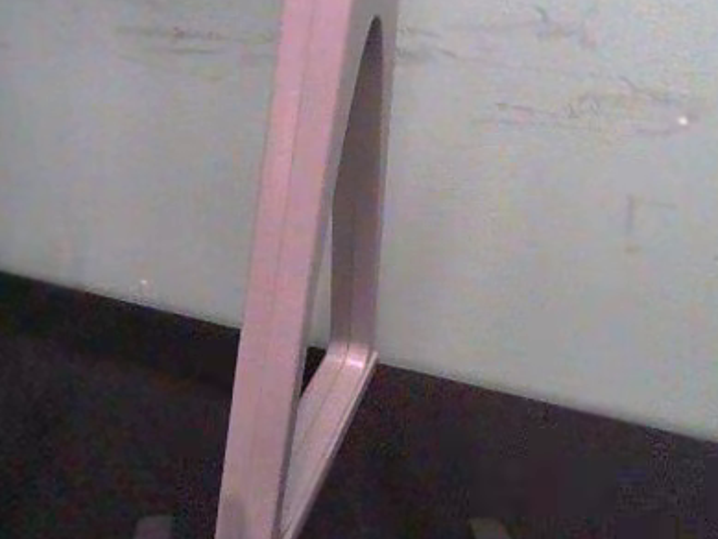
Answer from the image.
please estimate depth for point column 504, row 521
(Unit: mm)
304
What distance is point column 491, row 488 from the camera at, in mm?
321
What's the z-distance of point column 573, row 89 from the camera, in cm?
33.3
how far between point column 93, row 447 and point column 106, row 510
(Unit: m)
0.040
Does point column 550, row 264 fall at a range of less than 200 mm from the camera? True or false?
False.
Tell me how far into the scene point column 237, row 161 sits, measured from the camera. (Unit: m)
0.389
